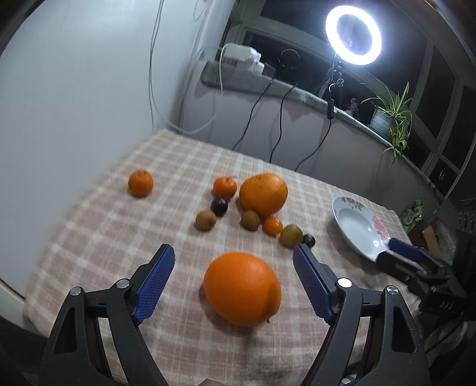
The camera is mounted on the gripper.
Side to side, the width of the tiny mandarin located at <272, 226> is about 29 mm.
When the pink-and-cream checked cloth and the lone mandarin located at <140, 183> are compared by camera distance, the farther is the lone mandarin.
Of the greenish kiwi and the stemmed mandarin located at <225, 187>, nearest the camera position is the greenish kiwi.
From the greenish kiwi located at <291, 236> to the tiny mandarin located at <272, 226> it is 30 mm.
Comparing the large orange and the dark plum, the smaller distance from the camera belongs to the large orange.
